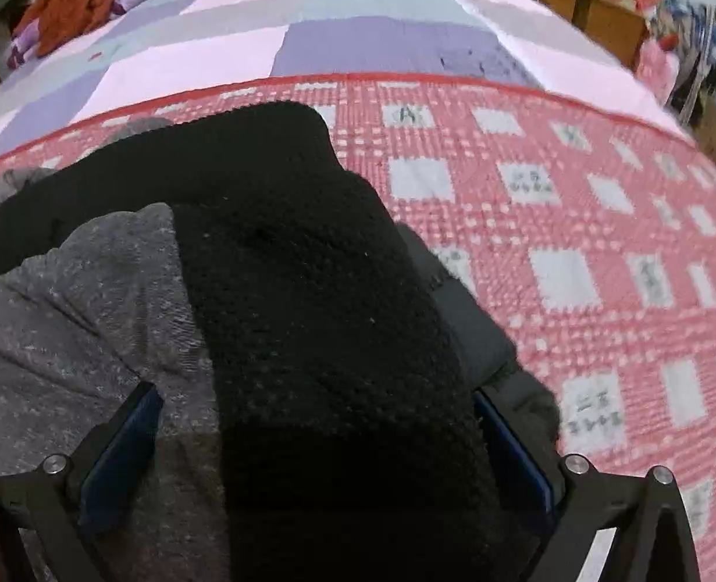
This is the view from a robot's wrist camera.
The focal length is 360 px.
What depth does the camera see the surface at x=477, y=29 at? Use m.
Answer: It's about 0.437 m away.
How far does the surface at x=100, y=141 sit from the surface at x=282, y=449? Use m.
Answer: Roughly 0.402 m in a straight line.
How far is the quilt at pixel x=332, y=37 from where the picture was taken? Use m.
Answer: Estimated at 0.395 m.
